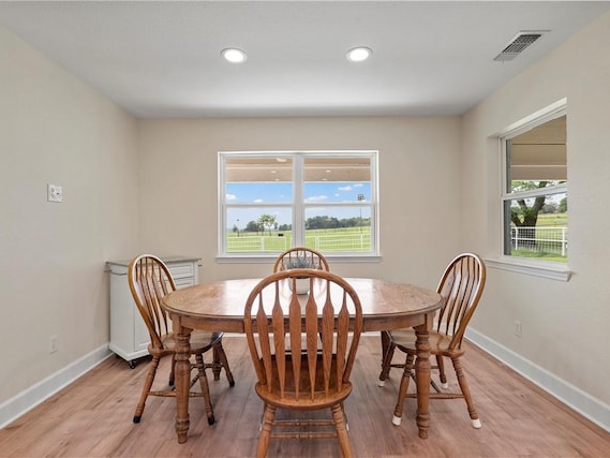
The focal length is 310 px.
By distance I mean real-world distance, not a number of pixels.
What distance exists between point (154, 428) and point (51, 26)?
8.10 ft

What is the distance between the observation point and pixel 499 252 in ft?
9.73

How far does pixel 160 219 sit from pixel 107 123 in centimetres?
105

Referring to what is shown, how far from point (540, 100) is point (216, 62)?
2.41 metres

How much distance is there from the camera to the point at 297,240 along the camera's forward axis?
347 centimetres

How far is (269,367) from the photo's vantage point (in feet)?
4.34

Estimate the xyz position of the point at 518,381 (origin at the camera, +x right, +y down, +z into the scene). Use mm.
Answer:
(1582, 1131, 2325)

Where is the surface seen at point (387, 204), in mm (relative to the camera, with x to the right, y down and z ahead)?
(902, -271, 3406)

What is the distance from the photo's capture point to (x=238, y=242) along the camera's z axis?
3495 mm

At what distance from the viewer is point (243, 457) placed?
1.54 metres

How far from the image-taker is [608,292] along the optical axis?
1.83m

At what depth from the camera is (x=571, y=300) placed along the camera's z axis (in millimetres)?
2059

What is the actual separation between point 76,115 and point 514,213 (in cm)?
383

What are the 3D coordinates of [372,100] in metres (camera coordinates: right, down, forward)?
(0.64, -1.22, 2.95)

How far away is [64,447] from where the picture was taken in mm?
1604

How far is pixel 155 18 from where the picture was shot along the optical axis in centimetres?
178

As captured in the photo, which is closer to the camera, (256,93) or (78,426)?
(78,426)

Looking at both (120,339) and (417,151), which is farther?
(417,151)

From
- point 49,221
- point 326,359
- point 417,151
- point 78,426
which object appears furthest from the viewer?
point 417,151

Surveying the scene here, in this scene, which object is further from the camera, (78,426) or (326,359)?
(78,426)

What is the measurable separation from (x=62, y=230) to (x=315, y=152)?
2416 millimetres

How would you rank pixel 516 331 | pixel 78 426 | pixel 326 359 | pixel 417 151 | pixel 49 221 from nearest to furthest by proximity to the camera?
pixel 326 359
pixel 78 426
pixel 49 221
pixel 516 331
pixel 417 151

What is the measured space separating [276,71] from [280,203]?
4.79ft
